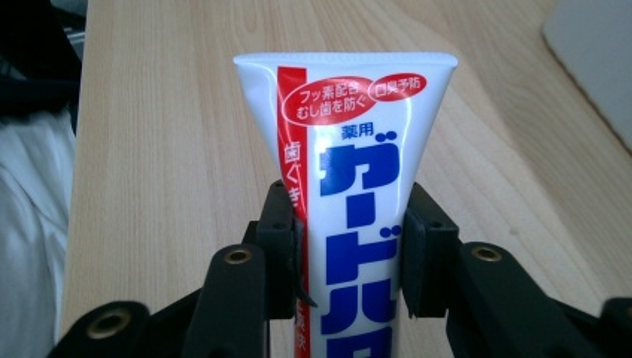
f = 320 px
> Between the white toothpaste tube located at (351, 194) and point (148, 155), which is at greater depth?
Point (148, 155)
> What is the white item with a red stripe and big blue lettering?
A tube of toothpaste
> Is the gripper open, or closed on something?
The gripper is closed on an object held between its jaws.
> How far apart are point (315, 124) and the white toothpaste tube located at (351, 194) in real space, point to point? Measure in cm.
~1.9 centimetres
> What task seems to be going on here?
The gripper seems to be picking up or placing a toothpaste tube at a wooden table.
